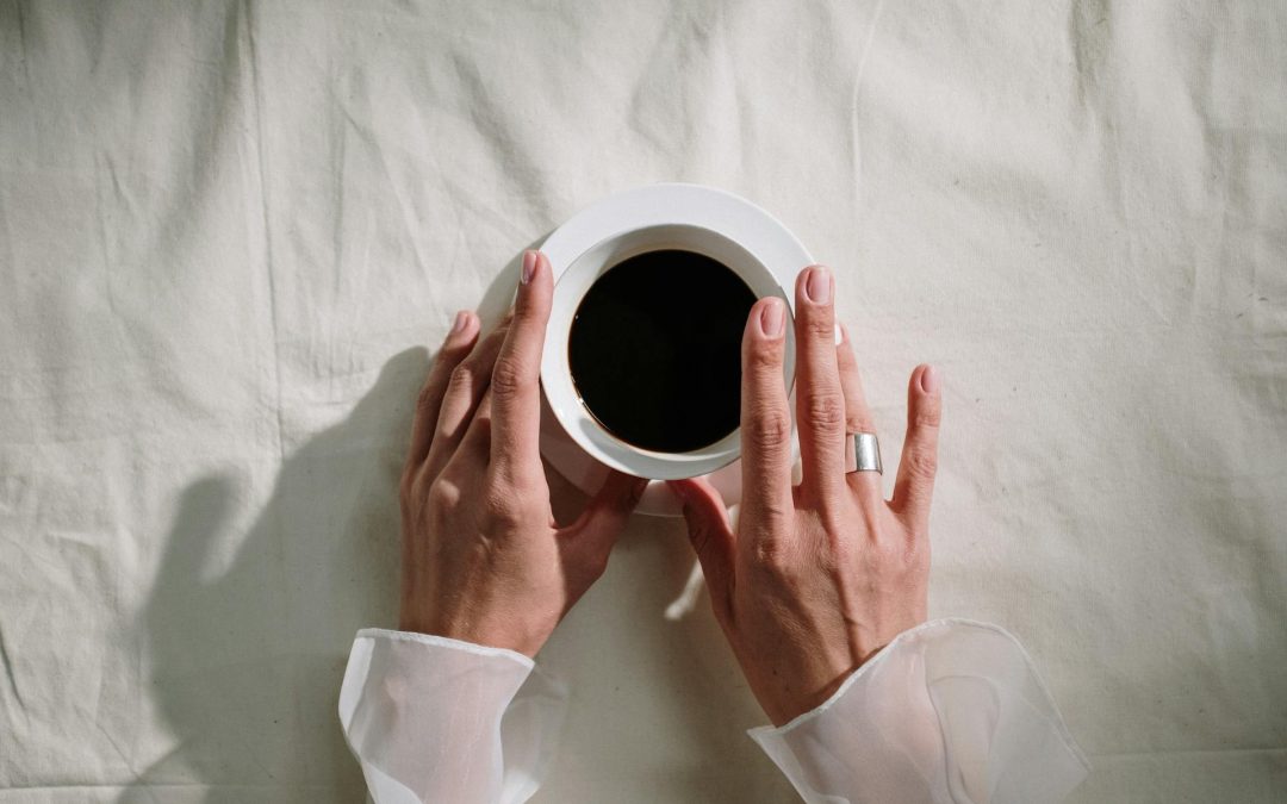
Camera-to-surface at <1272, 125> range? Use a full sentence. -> The distance between the camera and the surface at <1272, 125> comes out to 48.6 centimeters.
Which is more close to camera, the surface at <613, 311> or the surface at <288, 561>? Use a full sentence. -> Between the surface at <613, 311> and the surface at <288, 561>, the one more in the foreground is the surface at <613, 311>.
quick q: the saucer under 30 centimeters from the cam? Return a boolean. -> false
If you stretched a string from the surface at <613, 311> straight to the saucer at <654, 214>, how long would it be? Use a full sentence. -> The straight-line distance between the surface at <613, 311> and the saucer at <654, 214> is 5.3 centimeters.
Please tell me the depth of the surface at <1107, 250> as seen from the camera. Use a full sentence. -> Relative to the camera, the surface at <1107, 250> sits at a depth of 48.7 centimeters.
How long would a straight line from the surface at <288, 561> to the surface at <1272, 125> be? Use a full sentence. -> Going straight from the surface at <288, 561> to the surface at <1272, 125> covers 49.7 centimeters.
